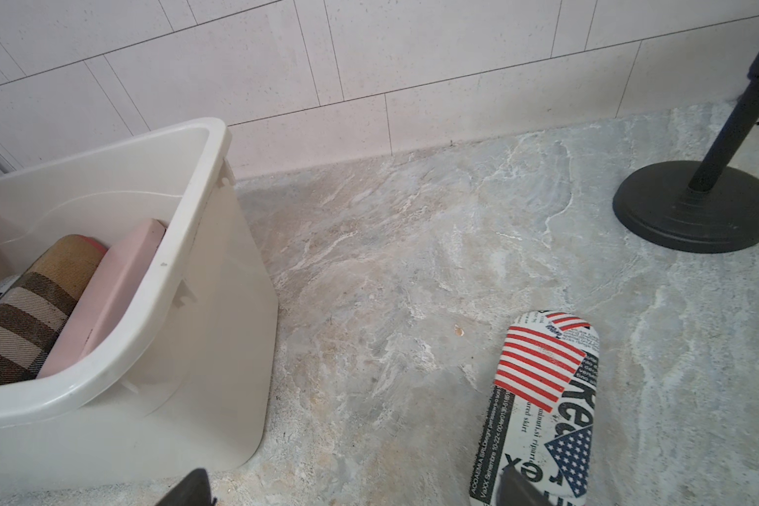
1. what sideways move puts the gripper in line with the flag-print case at x=540, y=406, in cm? Leave out the unit. Positive means left.
-12.3
2. Along the approach axis, how far is the flag-print case at x=540, y=406 ahead of the jaws, in cm? Leave out the unit.
10.0
